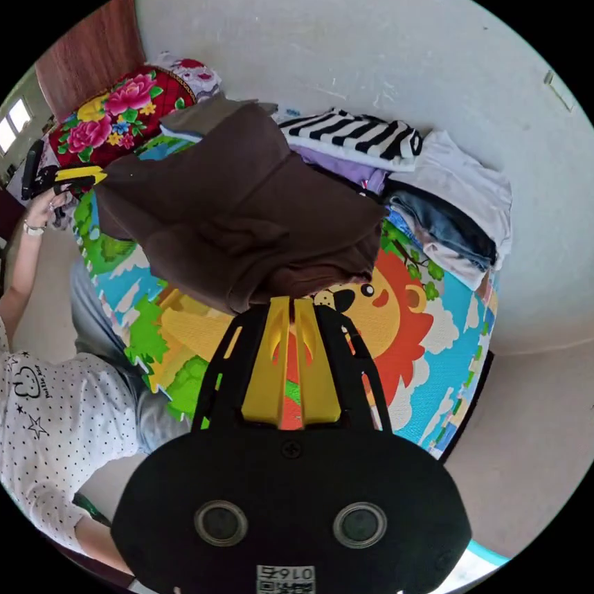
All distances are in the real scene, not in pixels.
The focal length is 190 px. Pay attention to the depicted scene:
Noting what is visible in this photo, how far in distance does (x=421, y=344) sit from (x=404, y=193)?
321 millimetres

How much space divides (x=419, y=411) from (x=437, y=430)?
0.264ft

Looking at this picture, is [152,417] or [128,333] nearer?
[128,333]

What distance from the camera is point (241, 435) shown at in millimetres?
46

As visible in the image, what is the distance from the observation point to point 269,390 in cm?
6.6

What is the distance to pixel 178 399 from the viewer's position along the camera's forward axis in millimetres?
287

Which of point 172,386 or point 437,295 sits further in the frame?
point 437,295

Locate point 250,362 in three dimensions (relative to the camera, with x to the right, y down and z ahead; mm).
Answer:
(-19, 27, 75)

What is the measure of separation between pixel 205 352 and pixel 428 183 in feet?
1.828

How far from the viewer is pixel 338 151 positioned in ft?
1.281

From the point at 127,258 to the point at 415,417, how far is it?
73.2 centimetres

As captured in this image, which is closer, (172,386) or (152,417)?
(172,386)

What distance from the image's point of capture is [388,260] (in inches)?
16.04

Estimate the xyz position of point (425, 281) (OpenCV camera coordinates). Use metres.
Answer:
(0.303, -0.037, 0.400)

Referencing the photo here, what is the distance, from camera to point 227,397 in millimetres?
62

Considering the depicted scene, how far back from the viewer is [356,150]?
367 millimetres

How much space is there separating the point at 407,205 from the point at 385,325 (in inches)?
10.04

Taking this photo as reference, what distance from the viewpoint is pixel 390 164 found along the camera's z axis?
347mm

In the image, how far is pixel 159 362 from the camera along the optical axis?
30.1 centimetres

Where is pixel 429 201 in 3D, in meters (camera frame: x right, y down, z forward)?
(0.281, -0.201, 0.327)

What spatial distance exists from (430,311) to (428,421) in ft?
0.785
